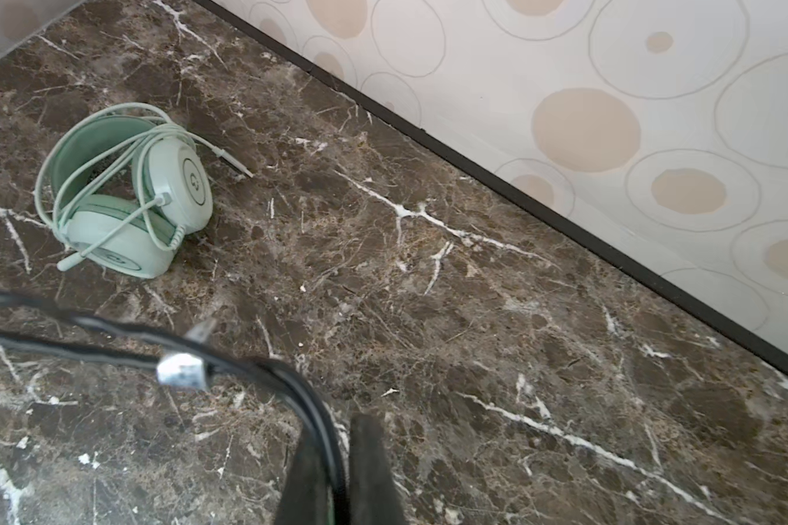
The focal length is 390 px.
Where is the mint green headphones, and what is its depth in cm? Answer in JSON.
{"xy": [125, 234], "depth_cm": 36.3}
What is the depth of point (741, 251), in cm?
39.6
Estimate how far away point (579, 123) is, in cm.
41.4
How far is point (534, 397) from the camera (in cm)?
39.6
